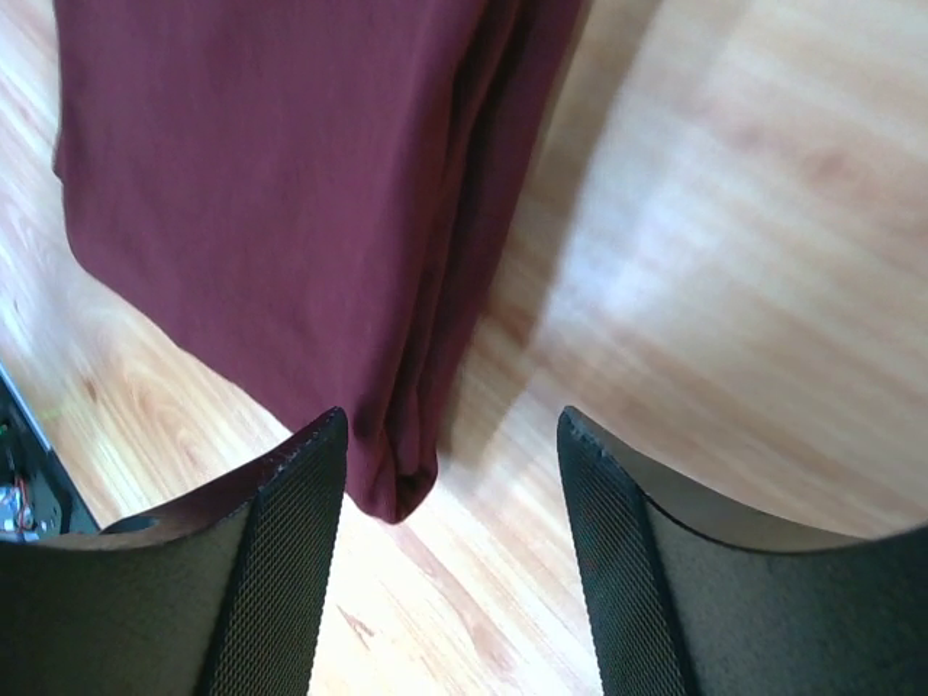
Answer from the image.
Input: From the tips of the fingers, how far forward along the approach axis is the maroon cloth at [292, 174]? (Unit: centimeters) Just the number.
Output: 8.9
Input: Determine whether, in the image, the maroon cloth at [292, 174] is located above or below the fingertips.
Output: above
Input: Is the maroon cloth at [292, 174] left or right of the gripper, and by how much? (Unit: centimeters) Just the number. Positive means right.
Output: -5.6
